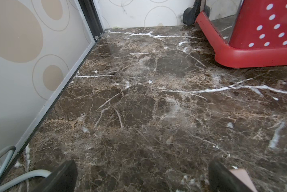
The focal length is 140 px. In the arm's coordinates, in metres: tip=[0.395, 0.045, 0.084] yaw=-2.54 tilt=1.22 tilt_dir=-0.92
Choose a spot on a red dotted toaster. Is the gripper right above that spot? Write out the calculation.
Red dotted toaster: pixel (284, 22)
Going straight down, the gripper lands at: (151, 189)
Gap right in the image: about 0.188 m
Gap up in the image: about 0.151 m
Image right, in the arm's axes = (cos(yaw), sin(yaw)) = (cos(-2.54), sin(-2.54)) = (-0.824, -0.566)
Image up, in the arm's axes = (-sin(yaw), cos(yaw)) = (0.566, -0.824)
Move = gap right * image right + gap up * image up = 0.188 * (-0.824, -0.566) + 0.151 * (0.566, -0.824) = (-0.069, -0.231) m
Goal = tip + move = (0.395, 0.045) + (-0.069, -0.231) = (0.326, -0.186) m
Length of the move = sqrt((-0.069)^2 + (-0.231)^2) = 0.241 m
Lined up (within 0.02 m)? 0.241 >= 0.02, so no
